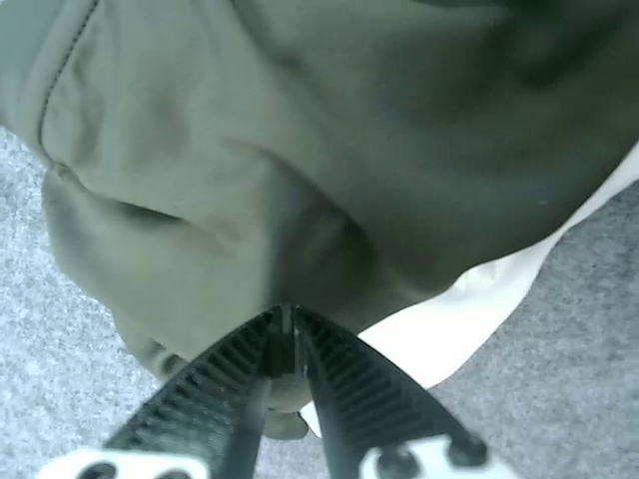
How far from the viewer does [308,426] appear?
20.6 centimetres

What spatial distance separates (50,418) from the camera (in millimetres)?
241

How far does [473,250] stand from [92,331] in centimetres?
19.1

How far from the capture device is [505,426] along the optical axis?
19.8 centimetres

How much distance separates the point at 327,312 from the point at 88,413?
178 mm

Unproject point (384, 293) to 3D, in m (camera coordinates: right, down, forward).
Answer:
(0.019, 0.016, 0.130)

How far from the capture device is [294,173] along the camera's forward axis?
10.8 centimetres

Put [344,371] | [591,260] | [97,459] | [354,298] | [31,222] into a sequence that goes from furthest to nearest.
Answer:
1. [31,222]
2. [591,260]
3. [354,298]
4. [344,371]
5. [97,459]

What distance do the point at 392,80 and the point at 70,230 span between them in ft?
0.402

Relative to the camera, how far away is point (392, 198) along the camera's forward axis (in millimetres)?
113

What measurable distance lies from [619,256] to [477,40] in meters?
0.111

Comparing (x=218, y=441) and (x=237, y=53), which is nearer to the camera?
(x=218, y=441)

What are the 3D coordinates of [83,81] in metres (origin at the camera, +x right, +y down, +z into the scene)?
(-0.060, -0.041, 0.117)

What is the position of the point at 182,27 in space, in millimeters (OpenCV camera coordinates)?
(-32, -50, 106)

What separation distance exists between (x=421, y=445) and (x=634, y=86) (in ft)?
0.393

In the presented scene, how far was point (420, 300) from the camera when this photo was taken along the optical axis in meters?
0.136

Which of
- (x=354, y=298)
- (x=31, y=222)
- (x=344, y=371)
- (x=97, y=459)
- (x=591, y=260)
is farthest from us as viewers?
(x=31, y=222)

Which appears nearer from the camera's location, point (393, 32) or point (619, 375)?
point (393, 32)

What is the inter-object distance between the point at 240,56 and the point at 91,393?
20.3 cm

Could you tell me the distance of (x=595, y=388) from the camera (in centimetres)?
18.8

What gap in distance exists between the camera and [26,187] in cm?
21.2

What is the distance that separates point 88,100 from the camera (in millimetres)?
118

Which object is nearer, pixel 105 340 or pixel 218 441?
pixel 218 441
